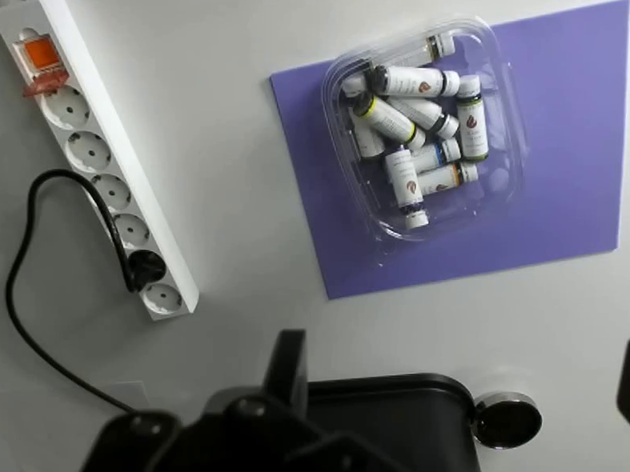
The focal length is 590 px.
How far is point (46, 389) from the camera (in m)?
0.747
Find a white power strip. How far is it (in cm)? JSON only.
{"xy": [78, 109], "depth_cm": 52.2}
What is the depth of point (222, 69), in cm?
53.6
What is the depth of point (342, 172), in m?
0.594
